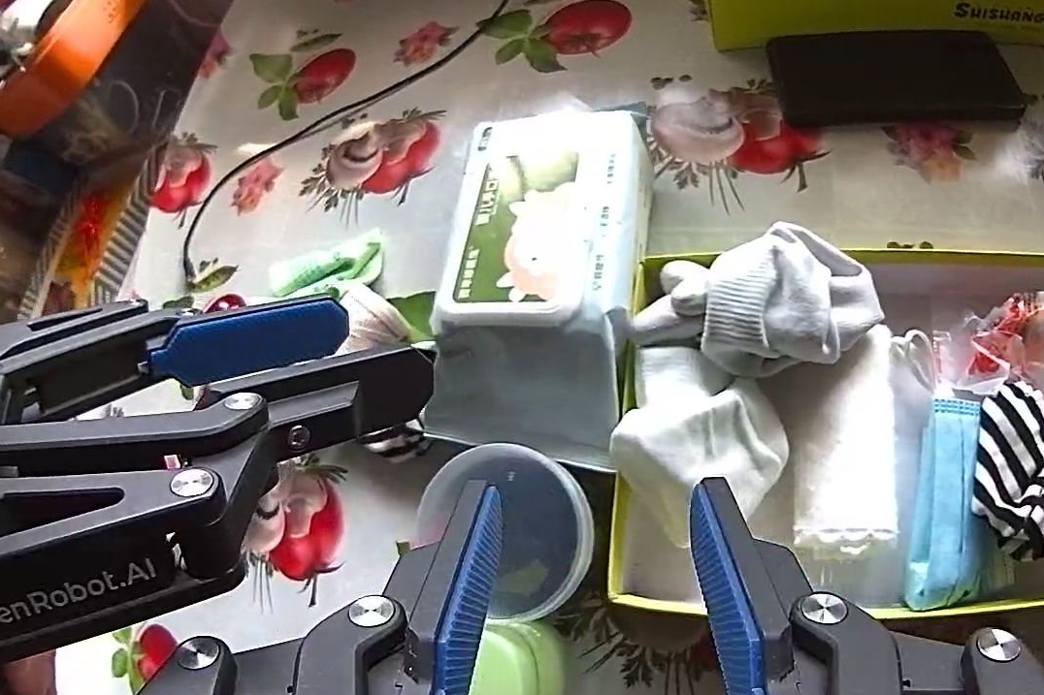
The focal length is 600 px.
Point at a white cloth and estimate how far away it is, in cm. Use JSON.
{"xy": [697, 420], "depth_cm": 22.0}
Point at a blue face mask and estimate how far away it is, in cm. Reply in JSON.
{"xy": [950, 569], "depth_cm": 18.6}
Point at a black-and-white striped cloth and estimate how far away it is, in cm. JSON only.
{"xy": [1030, 489], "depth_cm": 17.9}
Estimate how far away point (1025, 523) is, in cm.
17.2
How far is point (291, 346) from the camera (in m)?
0.157
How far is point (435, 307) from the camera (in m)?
0.254
